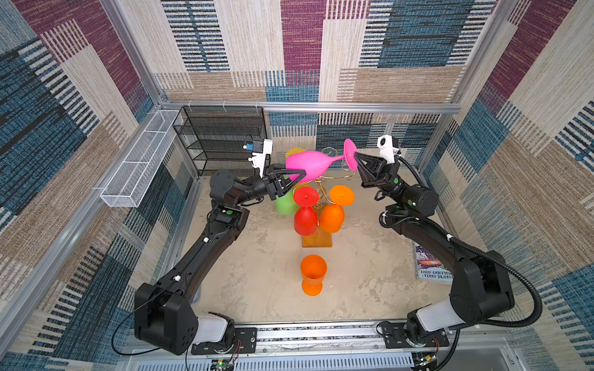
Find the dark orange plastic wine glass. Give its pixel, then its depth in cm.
(313, 268), 79.6 cm
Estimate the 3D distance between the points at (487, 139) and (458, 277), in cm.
62.0
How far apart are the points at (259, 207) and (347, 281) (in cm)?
49.7
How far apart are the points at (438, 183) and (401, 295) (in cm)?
58.6
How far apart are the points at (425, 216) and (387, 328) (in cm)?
43.5
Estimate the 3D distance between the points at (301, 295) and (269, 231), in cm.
29.3
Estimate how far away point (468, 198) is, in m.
0.934
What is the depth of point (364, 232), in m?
1.007
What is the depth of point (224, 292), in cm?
85.0
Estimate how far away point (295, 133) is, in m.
1.112
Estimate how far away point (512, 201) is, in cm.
73.6
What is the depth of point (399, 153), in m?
0.641
